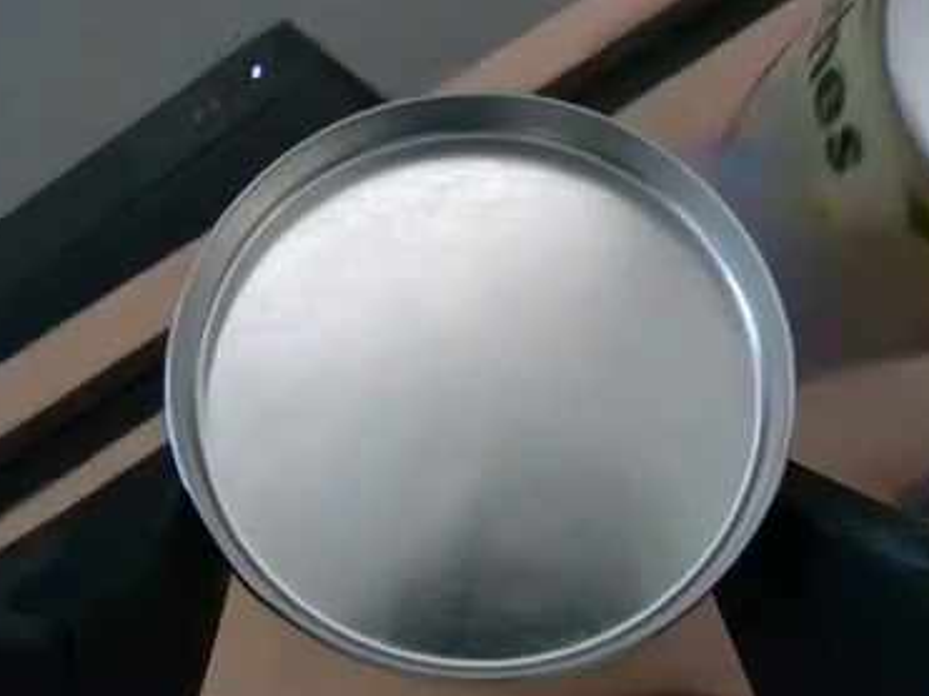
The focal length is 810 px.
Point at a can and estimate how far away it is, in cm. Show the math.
Location: (482, 381)
Edges: (166, 386), (792, 386)
Size in pixels = 792 − 166 = 626 px
Real size ≈ 6.9 cm
Distance = focal length × real size / size in pixels = 810 × 6.9 / 626 = 8.9 cm
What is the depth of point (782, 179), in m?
0.133
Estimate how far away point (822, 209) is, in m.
0.123
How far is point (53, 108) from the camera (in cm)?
110.8
